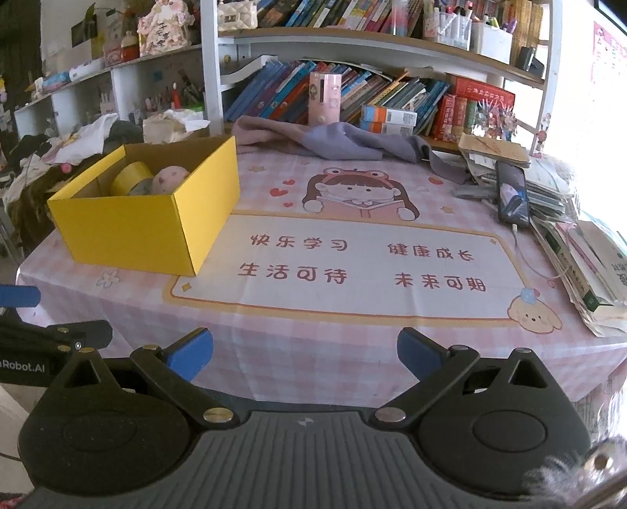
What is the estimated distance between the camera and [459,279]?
1.158ft

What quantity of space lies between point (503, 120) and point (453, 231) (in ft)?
1.627

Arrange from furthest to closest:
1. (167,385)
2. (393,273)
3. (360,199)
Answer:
1. (360,199)
2. (393,273)
3. (167,385)

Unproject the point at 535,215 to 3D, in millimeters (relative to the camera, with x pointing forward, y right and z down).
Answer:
(452, 472, -93)

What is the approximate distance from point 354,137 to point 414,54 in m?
0.418

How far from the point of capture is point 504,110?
61.6 centimetres

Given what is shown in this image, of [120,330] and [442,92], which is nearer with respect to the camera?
[120,330]

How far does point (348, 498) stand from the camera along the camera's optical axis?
3.5 cm

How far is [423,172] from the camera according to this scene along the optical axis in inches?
24.61

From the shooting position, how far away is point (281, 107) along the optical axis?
745 mm

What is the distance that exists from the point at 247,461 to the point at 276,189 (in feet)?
1.701

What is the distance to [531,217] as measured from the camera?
0.455 metres

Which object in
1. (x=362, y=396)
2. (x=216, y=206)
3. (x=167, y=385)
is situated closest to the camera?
(x=167, y=385)

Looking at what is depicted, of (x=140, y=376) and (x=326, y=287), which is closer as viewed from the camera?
(x=140, y=376)

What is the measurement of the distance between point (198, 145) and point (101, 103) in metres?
0.799

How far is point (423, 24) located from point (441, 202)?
1.626 feet

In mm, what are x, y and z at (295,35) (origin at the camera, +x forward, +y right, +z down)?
(601, -23, -596)

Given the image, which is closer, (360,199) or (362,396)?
(362,396)

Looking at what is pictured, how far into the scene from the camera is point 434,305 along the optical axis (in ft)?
1.050

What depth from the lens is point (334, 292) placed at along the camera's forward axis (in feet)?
1.105

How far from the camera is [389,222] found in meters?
0.453

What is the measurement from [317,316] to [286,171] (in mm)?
381

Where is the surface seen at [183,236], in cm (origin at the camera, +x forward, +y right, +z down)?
(30.8, -13.5, -2.8)
